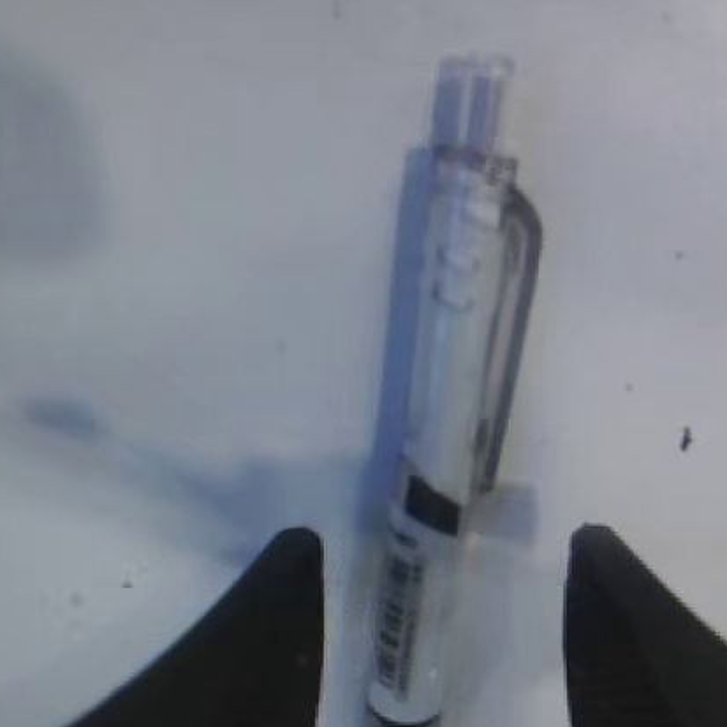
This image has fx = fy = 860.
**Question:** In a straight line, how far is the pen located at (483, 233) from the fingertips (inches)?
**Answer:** The Euclidean distance from the gripper fingertips to the pen located at (483, 233) is 2.0 in.

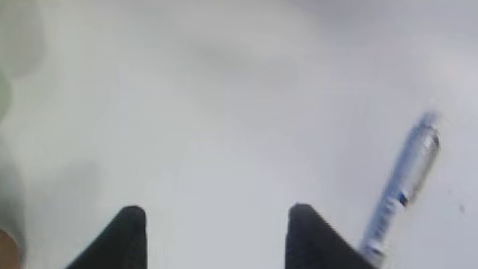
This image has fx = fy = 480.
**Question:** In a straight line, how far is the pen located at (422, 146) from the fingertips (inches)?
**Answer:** The Euclidean distance from the gripper fingertips to the pen located at (422, 146) is 8.4 in.

